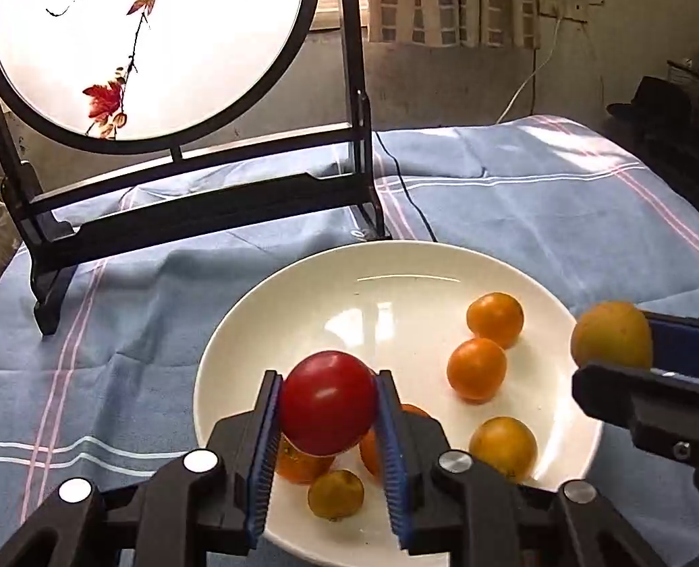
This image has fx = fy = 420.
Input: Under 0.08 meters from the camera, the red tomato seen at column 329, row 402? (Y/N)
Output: N
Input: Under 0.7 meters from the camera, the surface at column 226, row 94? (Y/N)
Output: Y
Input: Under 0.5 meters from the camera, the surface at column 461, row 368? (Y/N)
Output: Y
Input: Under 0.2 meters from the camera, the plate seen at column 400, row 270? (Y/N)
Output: N
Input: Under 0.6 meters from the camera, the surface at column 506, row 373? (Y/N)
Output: Y
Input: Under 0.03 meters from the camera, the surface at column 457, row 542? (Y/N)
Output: N
